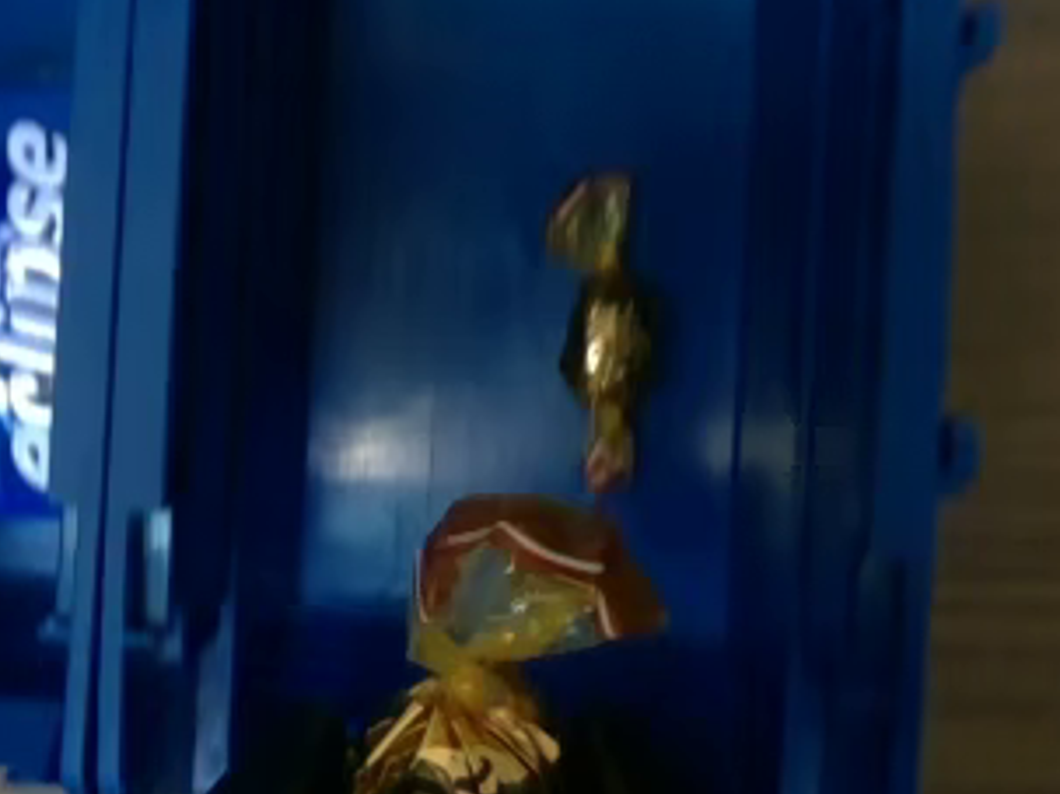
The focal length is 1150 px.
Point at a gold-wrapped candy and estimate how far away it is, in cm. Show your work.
Position in the image: (589, 232)
Endpoints: (590, 180), (617, 483)
Apparent span = √((617 - 590)² + (483 - 180)²) = 304 px
True span ≈ 5.7 cm
Depth = focal length × true span / apparent span = 1150 × 5.7 / 304 = 21.6 cm
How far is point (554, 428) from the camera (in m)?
0.217
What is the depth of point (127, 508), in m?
0.138
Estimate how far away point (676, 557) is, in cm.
21.5
